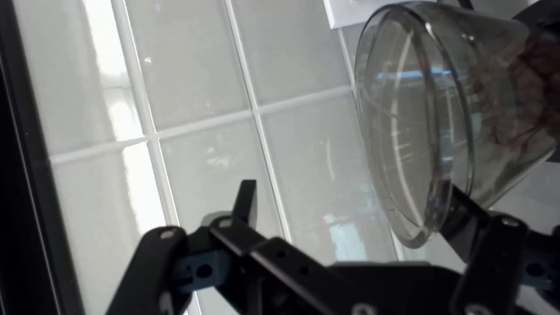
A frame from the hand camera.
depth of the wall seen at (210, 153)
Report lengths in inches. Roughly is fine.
12in
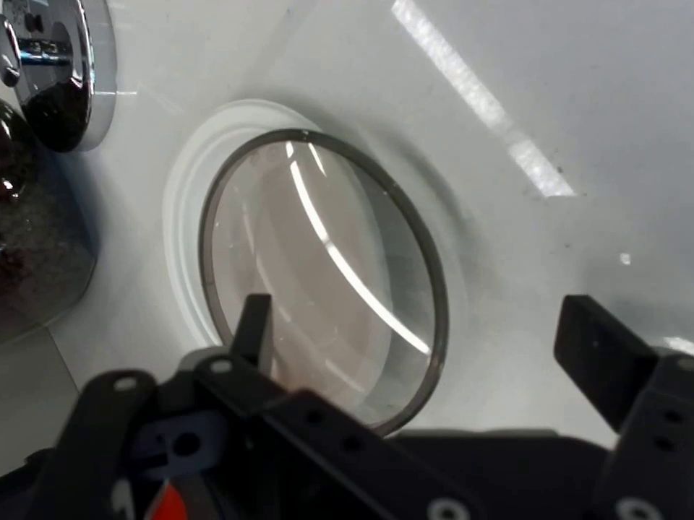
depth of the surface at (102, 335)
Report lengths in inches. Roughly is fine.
16in
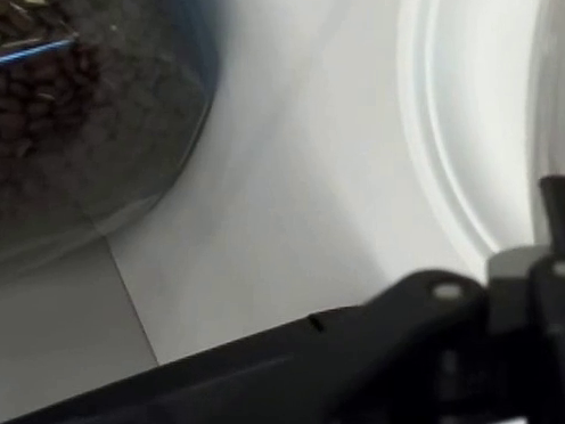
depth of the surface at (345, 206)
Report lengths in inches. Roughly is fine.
13in
